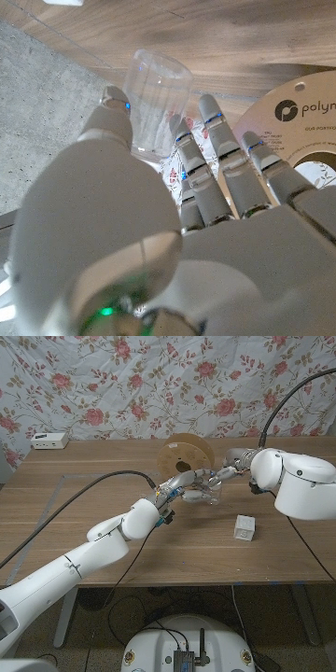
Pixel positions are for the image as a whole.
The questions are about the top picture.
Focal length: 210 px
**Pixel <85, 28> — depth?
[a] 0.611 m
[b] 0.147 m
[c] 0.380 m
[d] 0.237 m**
c

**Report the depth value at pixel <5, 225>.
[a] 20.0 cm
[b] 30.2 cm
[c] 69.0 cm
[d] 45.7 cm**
a

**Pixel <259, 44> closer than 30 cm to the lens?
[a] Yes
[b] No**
a

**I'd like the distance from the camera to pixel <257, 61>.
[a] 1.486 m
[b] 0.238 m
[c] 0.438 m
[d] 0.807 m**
b

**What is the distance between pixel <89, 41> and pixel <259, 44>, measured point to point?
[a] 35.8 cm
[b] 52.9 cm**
a

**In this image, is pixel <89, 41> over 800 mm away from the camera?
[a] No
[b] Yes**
a

